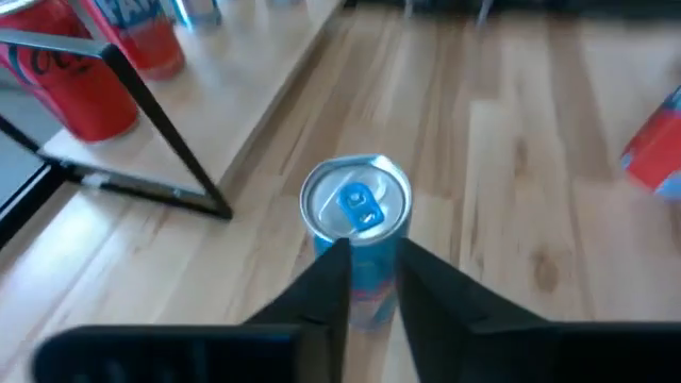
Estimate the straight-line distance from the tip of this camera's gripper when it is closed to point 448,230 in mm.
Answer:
205

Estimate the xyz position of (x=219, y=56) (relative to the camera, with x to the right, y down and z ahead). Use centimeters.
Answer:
(-14.5, -16.2, 40.4)

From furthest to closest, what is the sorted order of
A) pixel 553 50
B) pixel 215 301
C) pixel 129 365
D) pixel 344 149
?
pixel 553 50 → pixel 344 149 → pixel 215 301 → pixel 129 365

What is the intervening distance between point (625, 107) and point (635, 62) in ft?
0.31

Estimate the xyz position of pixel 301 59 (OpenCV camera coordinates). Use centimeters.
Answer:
(-4.7, -15.6, 39.5)

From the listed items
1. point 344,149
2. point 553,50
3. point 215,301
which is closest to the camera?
point 215,301

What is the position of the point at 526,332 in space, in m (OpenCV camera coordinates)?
(0.023, 0.017, 0.042)

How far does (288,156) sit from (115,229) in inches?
7.03

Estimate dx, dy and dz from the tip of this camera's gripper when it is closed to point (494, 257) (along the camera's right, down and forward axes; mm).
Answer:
(113, 32, 170)

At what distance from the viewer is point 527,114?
376mm

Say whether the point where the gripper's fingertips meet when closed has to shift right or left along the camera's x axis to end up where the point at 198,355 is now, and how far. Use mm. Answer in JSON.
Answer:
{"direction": "left", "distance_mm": 25}

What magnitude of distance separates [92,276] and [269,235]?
156 mm

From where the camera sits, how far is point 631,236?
11.04 inches

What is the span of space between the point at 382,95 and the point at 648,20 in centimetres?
38.8

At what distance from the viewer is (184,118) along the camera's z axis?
341 mm

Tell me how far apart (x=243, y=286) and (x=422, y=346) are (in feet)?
0.75

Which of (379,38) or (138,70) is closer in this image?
(138,70)

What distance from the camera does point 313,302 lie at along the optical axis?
0.07m

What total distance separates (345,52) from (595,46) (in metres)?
0.33

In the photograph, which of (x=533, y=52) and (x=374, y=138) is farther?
(x=533, y=52)

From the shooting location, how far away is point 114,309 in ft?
0.91

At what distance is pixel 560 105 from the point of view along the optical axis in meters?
0.38

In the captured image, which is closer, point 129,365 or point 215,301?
point 129,365

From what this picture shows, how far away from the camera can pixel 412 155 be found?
35.2 centimetres

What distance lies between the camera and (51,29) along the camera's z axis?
251 millimetres

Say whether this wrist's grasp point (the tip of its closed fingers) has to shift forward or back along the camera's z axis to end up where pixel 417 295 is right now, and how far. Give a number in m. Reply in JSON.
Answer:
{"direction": "back", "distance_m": 0.028}

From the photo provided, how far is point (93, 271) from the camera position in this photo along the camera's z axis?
297mm
